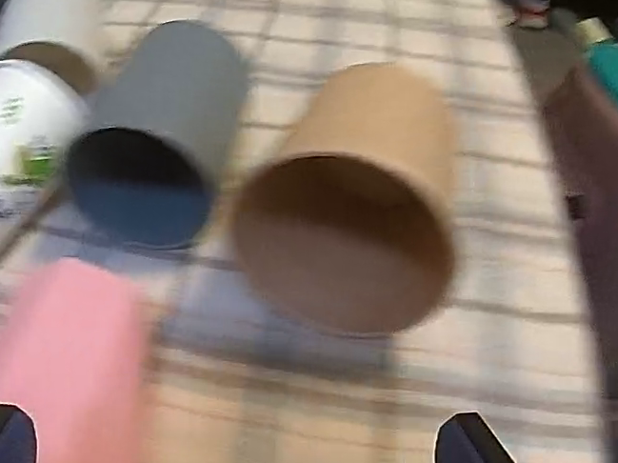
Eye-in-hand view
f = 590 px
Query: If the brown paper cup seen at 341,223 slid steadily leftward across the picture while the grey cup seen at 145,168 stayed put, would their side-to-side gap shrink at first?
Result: Yes
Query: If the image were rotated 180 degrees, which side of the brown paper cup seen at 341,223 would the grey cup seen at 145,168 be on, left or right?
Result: Right
